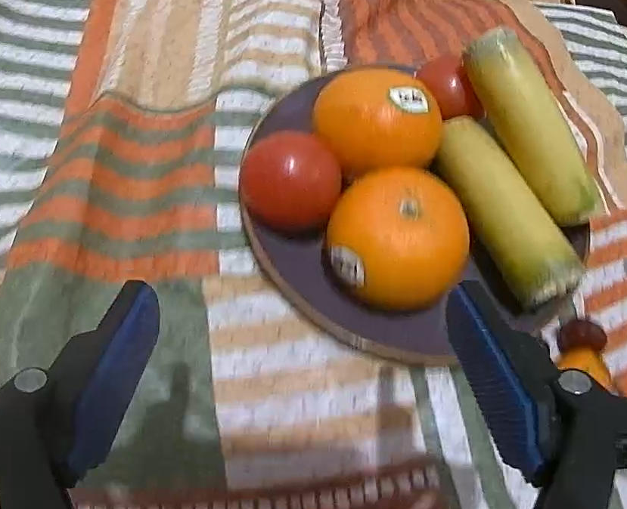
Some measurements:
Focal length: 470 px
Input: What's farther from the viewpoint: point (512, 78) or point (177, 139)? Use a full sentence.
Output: Out of point (512, 78) and point (177, 139), the one further from the camera is point (177, 139).
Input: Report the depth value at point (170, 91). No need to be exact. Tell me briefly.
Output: Point (170, 91) lies at roughly 268 millimeters from the camera.
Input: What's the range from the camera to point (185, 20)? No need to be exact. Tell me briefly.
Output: The depth at point (185, 20) is 298 millimeters.
